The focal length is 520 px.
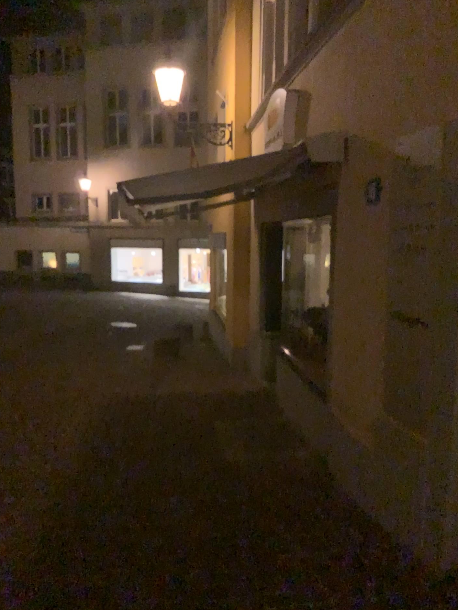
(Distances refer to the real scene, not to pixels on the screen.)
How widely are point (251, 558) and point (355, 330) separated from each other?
5.38 feet

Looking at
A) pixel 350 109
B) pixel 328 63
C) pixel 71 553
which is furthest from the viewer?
pixel 328 63

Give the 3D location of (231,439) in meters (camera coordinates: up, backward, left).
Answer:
(-1.20, -4.65, -0.02)

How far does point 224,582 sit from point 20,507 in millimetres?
1552

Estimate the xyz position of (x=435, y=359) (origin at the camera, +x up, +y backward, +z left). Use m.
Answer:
(-0.28, -2.68, -1.06)

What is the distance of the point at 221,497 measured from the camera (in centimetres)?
357

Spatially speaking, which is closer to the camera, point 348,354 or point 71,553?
point 71,553

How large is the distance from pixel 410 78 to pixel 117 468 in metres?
3.38

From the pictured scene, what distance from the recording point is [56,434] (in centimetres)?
463

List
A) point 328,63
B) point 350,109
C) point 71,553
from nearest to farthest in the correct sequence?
point 71,553
point 350,109
point 328,63

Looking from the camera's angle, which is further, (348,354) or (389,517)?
(348,354)

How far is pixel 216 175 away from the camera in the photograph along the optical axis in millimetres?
4359

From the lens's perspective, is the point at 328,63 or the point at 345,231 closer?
the point at 345,231

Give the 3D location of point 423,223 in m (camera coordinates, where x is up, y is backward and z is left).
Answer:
(0.43, -2.74, -1.02)

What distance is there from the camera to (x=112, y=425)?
4946 mm

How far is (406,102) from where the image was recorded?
111 inches

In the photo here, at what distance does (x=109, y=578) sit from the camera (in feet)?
8.87

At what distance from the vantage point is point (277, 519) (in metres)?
3.26

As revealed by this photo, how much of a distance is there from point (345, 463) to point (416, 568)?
3.68 feet

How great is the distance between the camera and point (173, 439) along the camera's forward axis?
4690mm

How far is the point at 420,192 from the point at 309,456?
244 centimetres

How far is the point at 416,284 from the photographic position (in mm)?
2831

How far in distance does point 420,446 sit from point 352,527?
0.71 m
